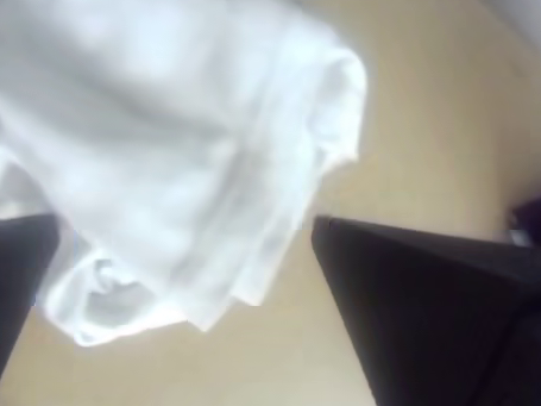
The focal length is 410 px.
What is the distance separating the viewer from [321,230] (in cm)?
10.4

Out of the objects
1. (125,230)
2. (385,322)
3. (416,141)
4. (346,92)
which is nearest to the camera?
(385,322)

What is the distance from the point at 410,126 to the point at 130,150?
8.25 inches

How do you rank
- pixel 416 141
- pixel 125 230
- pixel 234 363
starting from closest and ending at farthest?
pixel 125 230
pixel 234 363
pixel 416 141

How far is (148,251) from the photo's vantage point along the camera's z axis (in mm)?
185

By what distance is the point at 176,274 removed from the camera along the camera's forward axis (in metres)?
0.184

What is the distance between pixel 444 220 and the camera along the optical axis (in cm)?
29.3

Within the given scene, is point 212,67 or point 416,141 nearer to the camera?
point 212,67

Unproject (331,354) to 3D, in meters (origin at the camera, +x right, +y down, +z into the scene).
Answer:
(0.045, 0.106, 0.270)

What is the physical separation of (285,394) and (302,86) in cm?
20.1

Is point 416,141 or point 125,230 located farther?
point 416,141

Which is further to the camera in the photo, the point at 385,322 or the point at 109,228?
the point at 109,228

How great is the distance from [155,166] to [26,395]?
0.202m

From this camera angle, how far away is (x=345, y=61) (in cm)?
21.7

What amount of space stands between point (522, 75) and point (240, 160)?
30.6cm

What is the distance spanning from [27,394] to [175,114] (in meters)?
0.224

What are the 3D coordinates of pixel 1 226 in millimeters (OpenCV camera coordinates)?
(-53, 7, 70)

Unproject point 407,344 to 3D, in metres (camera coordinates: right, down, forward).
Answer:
(0.028, 0.029, 0.076)

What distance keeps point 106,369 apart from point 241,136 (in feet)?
0.590

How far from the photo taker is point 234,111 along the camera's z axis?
0.637ft

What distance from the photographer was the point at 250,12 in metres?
0.193

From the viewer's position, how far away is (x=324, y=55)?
0.211m

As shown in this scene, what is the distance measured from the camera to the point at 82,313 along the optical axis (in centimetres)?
20.3
